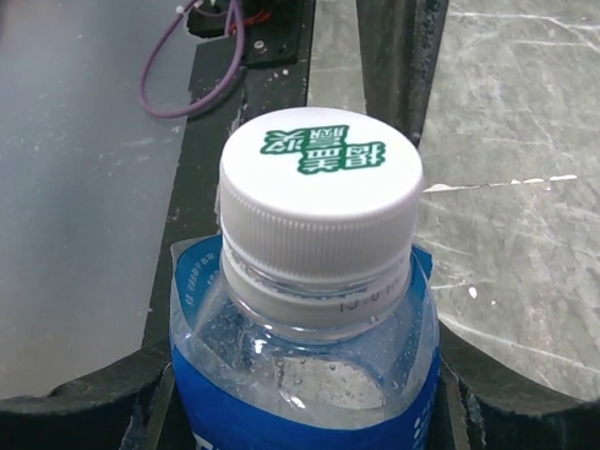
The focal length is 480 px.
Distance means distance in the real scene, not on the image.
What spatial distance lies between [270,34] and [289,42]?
26 mm

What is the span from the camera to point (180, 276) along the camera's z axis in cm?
11.0

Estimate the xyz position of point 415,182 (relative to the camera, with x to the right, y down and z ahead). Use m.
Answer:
(0.016, -0.006, 0.065)

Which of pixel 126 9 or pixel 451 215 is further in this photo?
pixel 126 9

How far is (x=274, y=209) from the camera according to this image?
6.1 centimetres

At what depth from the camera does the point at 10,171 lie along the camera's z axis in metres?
0.531

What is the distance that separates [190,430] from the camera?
0.095 meters

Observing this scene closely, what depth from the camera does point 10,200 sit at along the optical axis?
510 millimetres

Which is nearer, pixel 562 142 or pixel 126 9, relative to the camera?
pixel 562 142

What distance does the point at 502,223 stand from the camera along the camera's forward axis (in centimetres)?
33.6

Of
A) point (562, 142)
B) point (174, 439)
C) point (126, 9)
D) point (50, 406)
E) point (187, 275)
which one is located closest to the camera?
point (50, 406)

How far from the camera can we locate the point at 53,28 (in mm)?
634

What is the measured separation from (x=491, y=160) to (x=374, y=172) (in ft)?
1.084

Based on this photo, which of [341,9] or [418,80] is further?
[341,9]

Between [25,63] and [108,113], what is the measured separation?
180mm

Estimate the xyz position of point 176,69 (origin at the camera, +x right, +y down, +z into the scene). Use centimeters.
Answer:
(-12.9, -16.3, 52.3)

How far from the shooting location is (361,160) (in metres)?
0.067

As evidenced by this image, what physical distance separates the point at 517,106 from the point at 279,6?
26.7 cm

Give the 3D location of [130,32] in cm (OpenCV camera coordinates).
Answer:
(-19.5, -22.2, 57.9)

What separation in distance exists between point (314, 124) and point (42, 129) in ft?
1.829

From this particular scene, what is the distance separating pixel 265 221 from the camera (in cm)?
6.2

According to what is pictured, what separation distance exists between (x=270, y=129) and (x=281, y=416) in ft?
0.143

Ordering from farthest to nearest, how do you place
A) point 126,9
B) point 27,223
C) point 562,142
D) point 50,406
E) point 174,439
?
point 126,9, point 27,223, point 562,142, point 174,439, point 50,406
